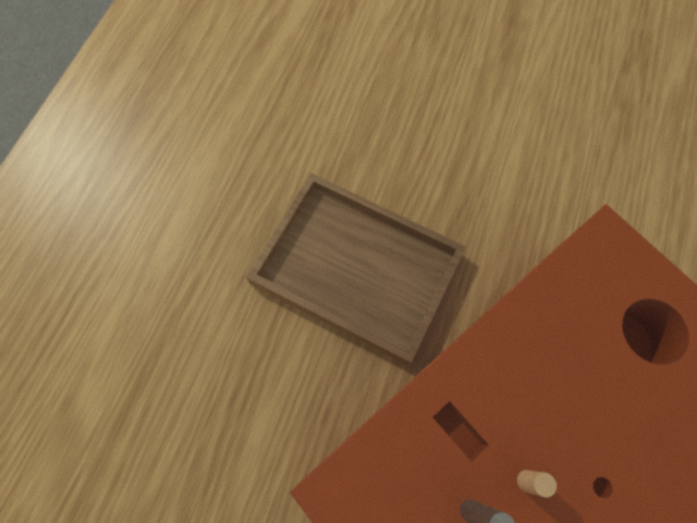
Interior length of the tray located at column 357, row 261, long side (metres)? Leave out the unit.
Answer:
0.088
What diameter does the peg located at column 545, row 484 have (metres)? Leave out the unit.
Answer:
0.008
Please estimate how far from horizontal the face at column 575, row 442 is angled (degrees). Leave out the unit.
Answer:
0
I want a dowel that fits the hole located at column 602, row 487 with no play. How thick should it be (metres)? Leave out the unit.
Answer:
0.007
